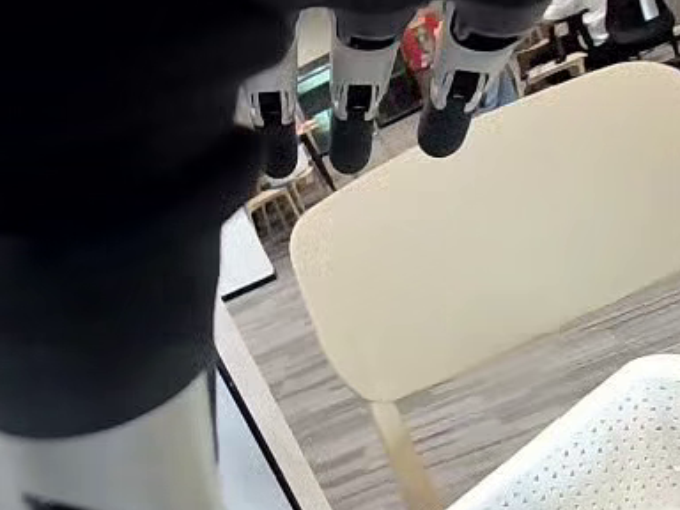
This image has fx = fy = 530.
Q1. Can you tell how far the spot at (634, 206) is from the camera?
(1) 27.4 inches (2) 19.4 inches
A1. (2)

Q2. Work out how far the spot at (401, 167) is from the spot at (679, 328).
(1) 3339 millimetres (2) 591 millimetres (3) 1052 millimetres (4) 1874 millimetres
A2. (3)

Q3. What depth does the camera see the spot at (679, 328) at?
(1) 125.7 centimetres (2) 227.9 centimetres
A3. (1)

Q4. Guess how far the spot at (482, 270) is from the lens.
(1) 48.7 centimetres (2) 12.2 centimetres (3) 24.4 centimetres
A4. (1)

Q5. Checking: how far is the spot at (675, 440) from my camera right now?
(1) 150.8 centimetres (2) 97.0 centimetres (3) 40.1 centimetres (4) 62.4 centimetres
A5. (3)

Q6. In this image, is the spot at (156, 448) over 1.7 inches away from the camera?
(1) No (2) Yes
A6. (2)

